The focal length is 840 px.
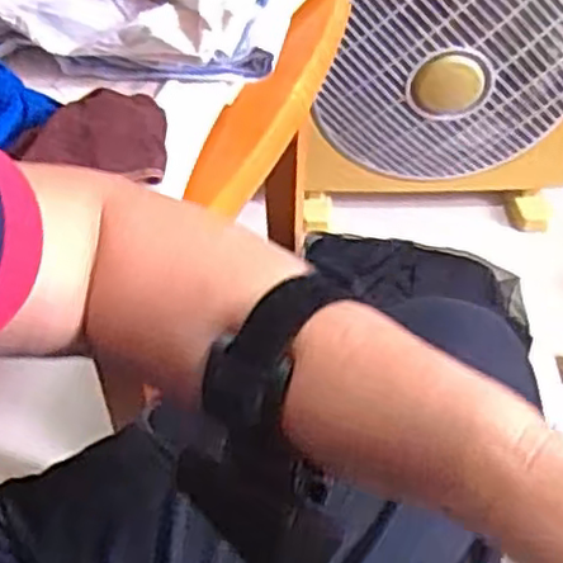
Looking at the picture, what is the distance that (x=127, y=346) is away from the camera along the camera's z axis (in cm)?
35.1

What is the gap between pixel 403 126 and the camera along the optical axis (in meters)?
0.994

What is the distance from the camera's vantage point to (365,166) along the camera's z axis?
1.057 m

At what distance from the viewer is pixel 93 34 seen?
574 millimetres

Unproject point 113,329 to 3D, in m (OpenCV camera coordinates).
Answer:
(-0.071, 0.019, 0.352)

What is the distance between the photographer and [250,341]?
1.039 ft

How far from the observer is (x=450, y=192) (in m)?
1.087

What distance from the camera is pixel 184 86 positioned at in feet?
2.014

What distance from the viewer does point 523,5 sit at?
2.889 ft

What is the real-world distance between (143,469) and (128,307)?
0.170 metres

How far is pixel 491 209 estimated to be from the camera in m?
1.111

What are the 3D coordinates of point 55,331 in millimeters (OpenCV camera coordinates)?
(-97, 21, 356)

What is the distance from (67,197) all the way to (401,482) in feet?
0.584

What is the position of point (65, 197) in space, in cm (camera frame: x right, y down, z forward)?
(-9.3, -3.6, 35.3)

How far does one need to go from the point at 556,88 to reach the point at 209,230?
735 millimetres

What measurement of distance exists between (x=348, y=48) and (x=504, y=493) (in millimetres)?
739

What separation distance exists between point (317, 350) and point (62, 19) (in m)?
0.392

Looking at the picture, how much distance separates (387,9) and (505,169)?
0.288 metres
